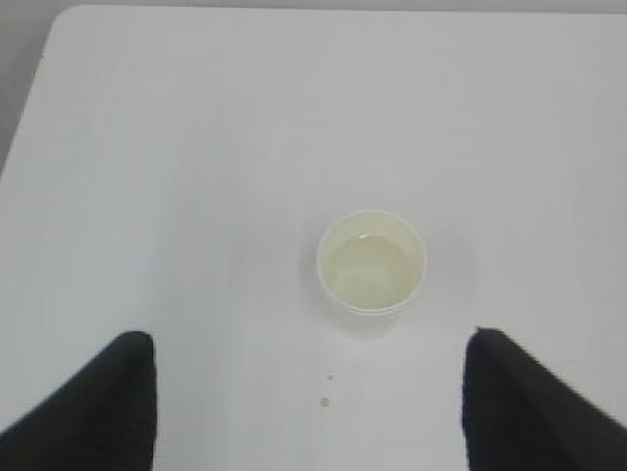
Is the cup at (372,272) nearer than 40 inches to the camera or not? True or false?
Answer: True
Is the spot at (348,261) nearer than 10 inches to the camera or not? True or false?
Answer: False
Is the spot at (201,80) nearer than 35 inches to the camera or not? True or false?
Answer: True
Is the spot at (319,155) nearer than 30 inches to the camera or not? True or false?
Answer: True
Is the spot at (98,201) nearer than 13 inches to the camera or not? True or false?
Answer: False
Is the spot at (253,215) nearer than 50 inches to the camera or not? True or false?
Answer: True
